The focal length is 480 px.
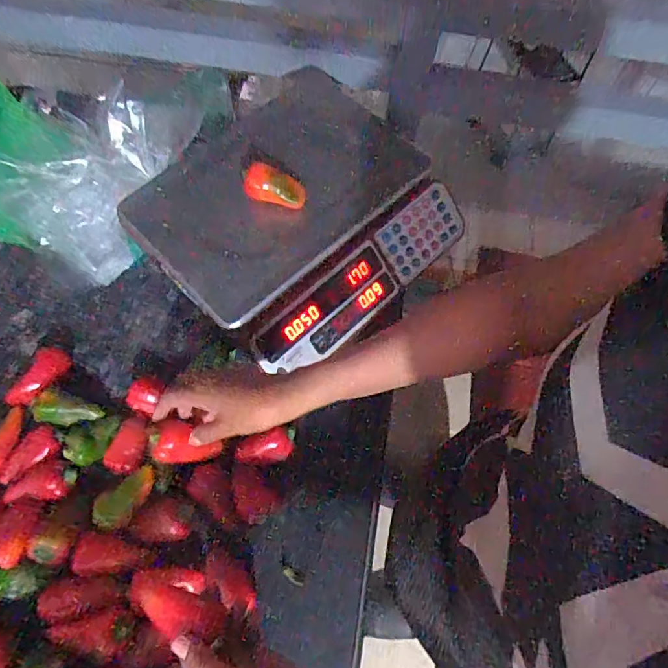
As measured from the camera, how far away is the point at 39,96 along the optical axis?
0.672 meters

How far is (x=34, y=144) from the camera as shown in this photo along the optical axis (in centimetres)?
64.2

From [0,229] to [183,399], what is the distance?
41.9 centimetres

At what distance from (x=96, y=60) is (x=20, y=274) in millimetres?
319

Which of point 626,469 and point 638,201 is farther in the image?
point 638,201

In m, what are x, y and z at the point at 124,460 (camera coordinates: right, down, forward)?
(-0.235, 0.142, 0.540)

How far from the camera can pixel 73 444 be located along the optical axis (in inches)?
21.57

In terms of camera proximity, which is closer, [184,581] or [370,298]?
[184,581]

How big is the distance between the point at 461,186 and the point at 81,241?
20.67 inches

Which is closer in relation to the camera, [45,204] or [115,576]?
[115,576]

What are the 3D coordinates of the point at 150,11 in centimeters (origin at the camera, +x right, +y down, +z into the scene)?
(-25.0, -44.1, 65.7)

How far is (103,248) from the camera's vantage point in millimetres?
667

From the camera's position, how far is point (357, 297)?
2.018ft

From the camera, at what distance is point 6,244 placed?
658 millimetres

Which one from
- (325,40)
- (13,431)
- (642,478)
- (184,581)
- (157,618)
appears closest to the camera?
(642,478)

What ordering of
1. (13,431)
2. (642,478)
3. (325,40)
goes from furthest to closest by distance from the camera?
(325,40) → (13,431) → (642,478)

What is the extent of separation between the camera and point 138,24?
67.9 cm

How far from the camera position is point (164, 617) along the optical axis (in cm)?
39.9

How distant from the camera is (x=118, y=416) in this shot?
568 mm

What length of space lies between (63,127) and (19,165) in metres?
0.089

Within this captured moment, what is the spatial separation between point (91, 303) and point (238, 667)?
0.486 meters

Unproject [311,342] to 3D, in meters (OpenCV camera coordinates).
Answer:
(-0.027, 0.010, 0.585)

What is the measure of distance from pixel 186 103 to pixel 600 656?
0.752 m
